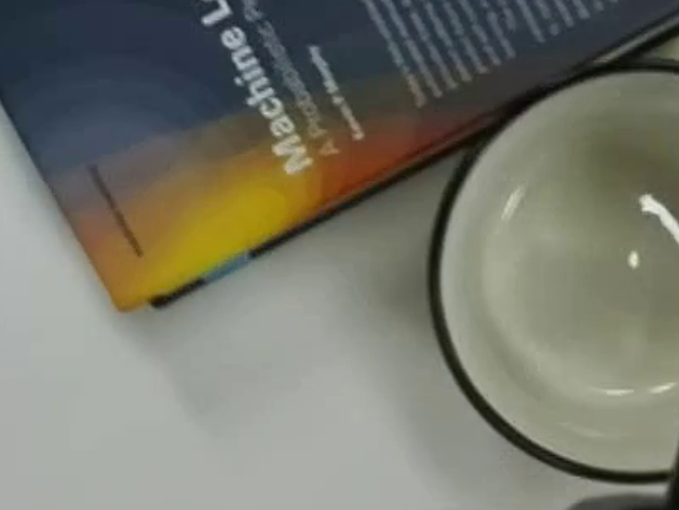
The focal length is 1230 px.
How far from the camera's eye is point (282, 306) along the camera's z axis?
0.366 meters

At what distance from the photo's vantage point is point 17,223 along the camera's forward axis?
0.377 m

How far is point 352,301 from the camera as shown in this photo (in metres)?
0.362

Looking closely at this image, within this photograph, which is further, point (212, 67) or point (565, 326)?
point (565, 326)

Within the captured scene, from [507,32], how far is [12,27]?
122 mm

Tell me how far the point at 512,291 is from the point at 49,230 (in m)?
0.134

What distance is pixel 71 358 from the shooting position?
375 mm

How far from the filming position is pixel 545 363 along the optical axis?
0.351 metres

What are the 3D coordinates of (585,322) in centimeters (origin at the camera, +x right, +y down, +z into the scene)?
(7.1, 2.0, 35.1)

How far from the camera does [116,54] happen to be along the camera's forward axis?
326mm

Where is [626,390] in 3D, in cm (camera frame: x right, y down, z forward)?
(8.1, 3.8, 34.1)

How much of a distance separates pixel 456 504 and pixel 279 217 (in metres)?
0.103

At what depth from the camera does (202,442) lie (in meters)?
0.369

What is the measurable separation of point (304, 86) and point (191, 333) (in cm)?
8.9

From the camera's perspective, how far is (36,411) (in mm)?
376

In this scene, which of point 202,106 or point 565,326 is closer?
point 202,106

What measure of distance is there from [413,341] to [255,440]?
5.4cm

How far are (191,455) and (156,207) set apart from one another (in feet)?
0.275

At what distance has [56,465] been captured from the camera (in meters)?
0.375

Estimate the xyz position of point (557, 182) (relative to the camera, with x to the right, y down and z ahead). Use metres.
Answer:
(0.061, -0.021, 0.342)
